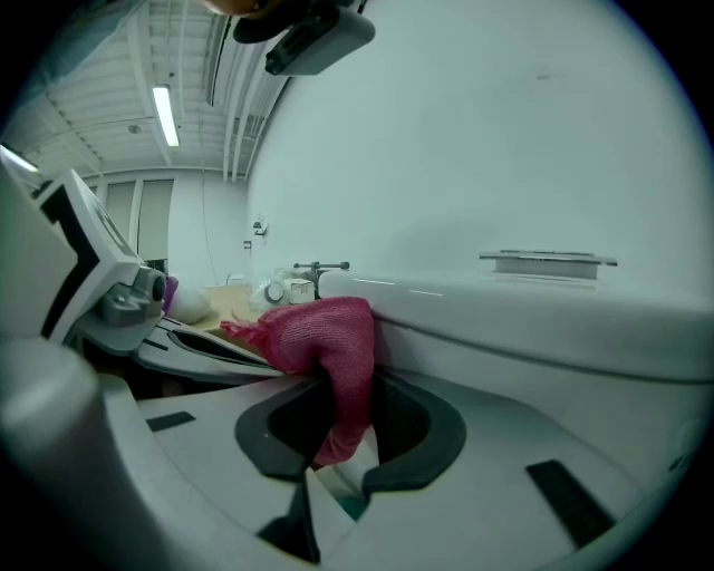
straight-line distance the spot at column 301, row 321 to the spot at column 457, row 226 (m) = 0.276
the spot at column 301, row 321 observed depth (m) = 0.095
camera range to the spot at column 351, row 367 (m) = 0.089
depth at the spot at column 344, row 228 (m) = 0.486
